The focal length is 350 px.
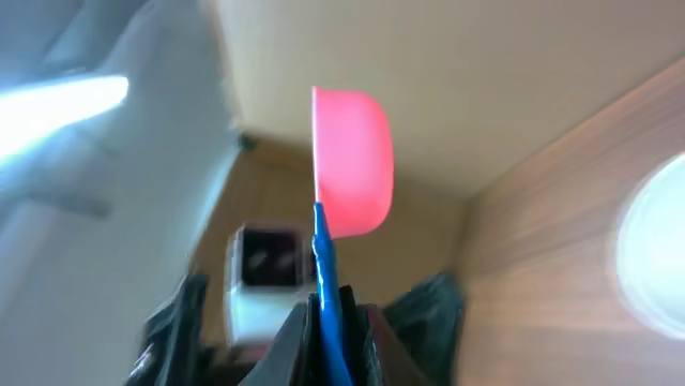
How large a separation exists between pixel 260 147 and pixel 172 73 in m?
2.047

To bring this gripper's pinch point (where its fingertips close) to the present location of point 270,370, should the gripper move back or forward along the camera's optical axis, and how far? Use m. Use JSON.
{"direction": "back", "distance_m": 0.035}

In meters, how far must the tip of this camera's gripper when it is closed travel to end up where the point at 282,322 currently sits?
0.118

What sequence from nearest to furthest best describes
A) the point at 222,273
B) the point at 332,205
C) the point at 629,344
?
the point at 332,205 → the point at 629,344 → the point at 222,273

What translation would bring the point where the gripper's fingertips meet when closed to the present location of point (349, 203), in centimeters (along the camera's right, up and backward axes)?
(0.4, 3.1, -3.9)

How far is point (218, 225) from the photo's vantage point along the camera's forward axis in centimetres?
103.0

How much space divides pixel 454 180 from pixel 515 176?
19.0 centimetres

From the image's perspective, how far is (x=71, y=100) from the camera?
184.9cm

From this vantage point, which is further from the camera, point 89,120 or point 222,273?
point 89,120

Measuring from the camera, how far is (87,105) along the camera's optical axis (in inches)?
76.46

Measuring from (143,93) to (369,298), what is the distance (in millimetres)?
2494

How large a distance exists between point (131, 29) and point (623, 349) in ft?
9.737

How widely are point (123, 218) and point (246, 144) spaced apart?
1.798 m

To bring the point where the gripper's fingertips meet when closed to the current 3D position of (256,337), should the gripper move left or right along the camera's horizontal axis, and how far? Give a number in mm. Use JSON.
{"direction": "left", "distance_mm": 46}

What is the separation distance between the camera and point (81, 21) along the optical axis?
6.868 feet

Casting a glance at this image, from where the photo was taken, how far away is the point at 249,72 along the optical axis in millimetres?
854

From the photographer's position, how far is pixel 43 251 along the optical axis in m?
2.291

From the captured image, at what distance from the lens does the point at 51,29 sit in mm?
1957

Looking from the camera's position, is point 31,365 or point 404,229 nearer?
point 404,229

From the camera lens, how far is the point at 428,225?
1.051 metres

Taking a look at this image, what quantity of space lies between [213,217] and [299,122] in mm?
380

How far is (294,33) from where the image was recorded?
68.9 centimetres

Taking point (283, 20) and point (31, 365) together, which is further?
point (31, 365)

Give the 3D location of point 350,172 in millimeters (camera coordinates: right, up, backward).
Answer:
(5, 8, -135)

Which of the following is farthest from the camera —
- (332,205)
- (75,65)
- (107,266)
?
(107,266)

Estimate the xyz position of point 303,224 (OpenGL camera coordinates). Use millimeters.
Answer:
(-106, -96, -1039)

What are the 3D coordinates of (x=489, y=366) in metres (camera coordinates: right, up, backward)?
(0.296, -0.340, -0.675)
